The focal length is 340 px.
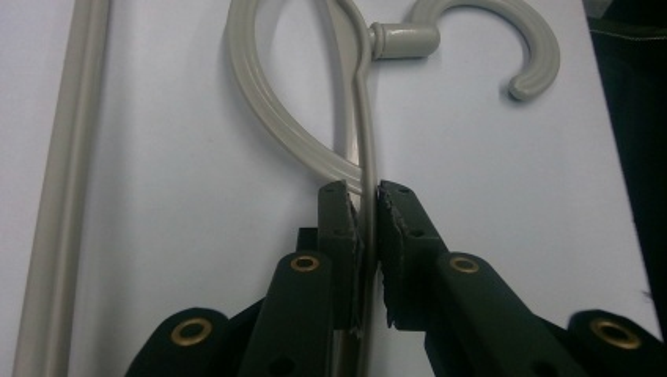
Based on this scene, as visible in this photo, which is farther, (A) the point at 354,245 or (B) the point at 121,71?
(B) the point at 121,71

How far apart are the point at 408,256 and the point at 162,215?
0.223ft

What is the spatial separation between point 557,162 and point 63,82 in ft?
0.593

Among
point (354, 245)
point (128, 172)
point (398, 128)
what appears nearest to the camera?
point (354, 245)

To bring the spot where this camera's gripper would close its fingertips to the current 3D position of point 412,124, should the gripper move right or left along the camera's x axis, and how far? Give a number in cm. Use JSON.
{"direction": "right", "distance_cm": 2.0}

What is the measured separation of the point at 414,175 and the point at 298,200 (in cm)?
3.9

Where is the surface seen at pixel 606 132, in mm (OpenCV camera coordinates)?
(114, -23, 141)

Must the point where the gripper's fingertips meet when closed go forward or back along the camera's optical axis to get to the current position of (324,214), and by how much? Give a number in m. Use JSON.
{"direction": "back", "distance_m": 0.028}

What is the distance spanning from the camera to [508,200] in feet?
0.418

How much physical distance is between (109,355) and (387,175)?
0.088 metres

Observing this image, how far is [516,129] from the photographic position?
0.455 feet

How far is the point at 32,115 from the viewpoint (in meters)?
0.125

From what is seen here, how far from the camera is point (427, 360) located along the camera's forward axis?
0.085 m

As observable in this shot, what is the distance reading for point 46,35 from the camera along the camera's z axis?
0.139 m

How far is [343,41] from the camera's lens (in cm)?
13.3

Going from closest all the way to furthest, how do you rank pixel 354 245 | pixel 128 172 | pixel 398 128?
1. pixel 354 245
2. pixel 128 172
3. pixel 398 128

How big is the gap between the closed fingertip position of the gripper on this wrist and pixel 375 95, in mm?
43

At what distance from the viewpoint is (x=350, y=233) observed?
7.8 centimetres

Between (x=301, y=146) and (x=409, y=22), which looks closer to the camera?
(x=301, y=146)

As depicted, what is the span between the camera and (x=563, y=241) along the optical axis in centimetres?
12.4

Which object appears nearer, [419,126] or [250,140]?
[250,140]

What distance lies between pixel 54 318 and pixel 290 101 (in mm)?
90

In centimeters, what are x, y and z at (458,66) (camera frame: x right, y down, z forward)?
(5.1, -5.0, 14.0)

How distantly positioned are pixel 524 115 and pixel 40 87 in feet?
0.625

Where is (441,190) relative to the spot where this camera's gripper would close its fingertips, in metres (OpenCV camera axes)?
(0.027, -0.007, 0.002)

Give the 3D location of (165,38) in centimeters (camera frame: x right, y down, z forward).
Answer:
(-6.9, -6.2, 14.0)

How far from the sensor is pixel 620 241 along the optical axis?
0.127 metres
